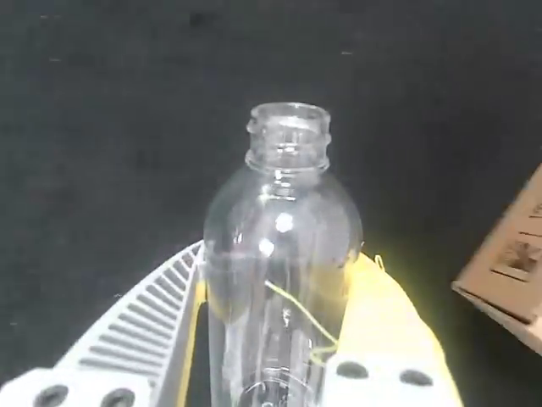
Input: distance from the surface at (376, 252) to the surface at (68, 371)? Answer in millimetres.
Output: Approximately 153 mm
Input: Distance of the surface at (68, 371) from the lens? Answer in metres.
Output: Approximately 0.075 m
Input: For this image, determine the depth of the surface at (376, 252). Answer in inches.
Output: Approximately 7.6 in
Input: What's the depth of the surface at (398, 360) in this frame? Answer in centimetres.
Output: Approximately 8.1 cm
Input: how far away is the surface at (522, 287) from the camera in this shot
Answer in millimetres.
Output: Approximately 153 mm
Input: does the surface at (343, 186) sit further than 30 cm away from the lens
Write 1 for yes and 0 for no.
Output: 0
